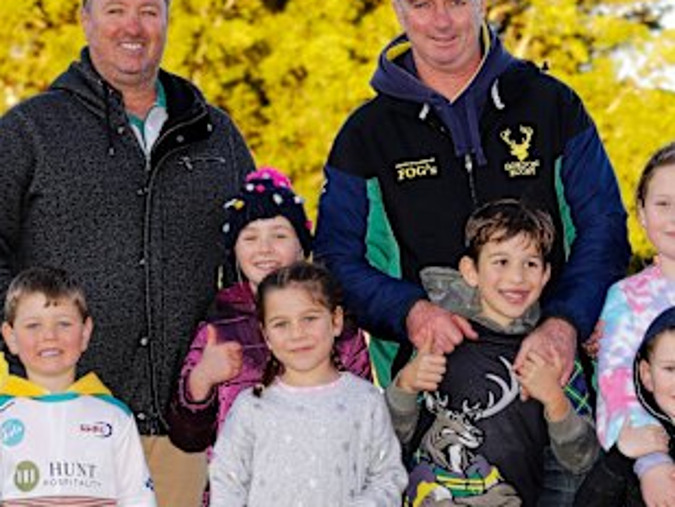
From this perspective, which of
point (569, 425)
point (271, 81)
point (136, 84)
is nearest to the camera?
point (569, 425)

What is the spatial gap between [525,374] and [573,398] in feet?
0.97

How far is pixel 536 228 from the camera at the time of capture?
491 centimetres

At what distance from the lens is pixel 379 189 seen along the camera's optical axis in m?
5.23

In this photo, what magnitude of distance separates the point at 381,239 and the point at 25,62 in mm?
33479

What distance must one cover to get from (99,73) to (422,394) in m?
1.62

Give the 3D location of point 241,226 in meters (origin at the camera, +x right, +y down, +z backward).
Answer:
(-0.31, -0.09, -5.57)

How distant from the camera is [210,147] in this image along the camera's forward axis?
19.4ft

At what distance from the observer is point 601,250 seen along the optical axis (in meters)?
5.00

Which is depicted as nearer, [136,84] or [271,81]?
[136,84]

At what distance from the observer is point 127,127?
226 inches

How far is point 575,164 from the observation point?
16.8 ft

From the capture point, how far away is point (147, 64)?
570 centimetres

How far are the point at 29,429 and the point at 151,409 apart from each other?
74cm

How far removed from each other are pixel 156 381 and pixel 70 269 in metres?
0.46

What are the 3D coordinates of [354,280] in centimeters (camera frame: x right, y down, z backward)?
(5, 8, -509)

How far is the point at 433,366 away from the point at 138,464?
940 millimetres

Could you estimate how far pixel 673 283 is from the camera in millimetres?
4920

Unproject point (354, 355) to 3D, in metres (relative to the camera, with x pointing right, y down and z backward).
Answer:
(0.05, 0.32, -5.34)

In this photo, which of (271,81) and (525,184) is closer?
(525,184)

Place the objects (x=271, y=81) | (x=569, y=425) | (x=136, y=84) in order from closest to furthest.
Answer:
(x=569, y=425) < (x=136, y=84) < (x=271, y=81)

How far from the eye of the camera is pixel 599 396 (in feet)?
16.2
